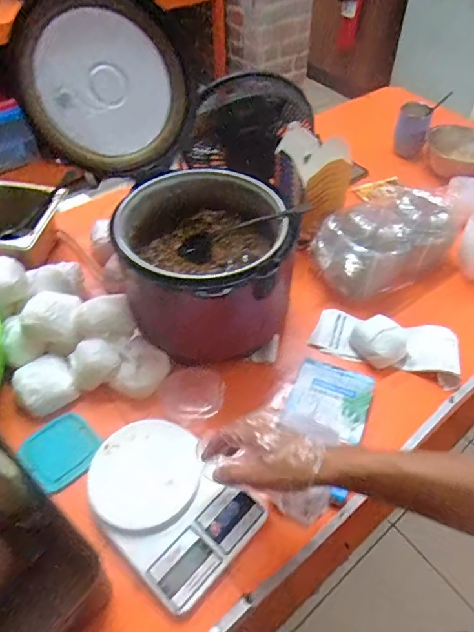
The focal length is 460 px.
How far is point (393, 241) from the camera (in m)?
0.792
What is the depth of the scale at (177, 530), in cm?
57.7
